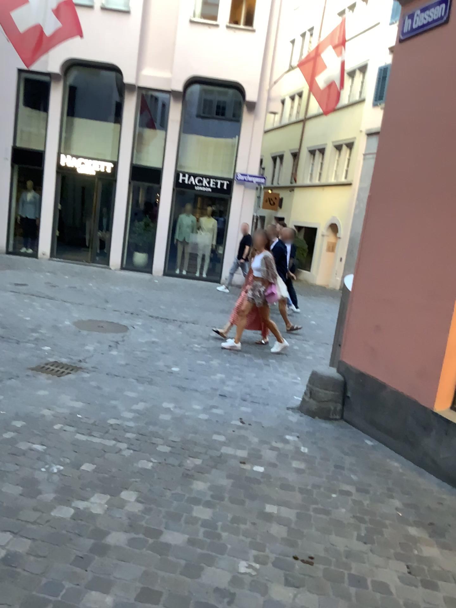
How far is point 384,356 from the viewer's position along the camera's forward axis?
403 centimetres

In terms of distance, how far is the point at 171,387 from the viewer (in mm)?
4684

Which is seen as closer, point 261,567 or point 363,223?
point 261,567

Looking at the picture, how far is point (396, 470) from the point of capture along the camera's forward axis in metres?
3.50

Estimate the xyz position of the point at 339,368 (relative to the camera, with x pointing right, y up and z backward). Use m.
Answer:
(1.02, -0.64, -4.57)

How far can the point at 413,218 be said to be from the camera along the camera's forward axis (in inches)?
150

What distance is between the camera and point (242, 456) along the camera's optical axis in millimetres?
3334

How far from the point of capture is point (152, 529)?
231 centimetres

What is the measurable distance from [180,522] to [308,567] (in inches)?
24.5

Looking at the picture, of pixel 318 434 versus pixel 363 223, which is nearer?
pixel 318 434

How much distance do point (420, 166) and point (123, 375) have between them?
317 cm

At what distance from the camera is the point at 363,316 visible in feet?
14.2

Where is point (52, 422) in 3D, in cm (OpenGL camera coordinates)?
(-118, -85, -342)

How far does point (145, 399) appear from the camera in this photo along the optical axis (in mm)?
4230

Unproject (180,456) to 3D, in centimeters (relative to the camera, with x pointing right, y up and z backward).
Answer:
(-30, -101, -319)

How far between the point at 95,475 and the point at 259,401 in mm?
2127

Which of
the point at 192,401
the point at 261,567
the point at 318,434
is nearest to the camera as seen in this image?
the point at 261,567

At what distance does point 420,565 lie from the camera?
2.32m

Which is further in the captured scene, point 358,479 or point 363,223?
point 363,223

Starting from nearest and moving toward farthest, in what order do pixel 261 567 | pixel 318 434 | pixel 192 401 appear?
pixel 261 567, pixel 318 434, pixel 192 401

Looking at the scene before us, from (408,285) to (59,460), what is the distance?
2.72m

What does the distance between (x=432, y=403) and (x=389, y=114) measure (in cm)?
234

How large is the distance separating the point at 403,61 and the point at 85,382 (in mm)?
3757
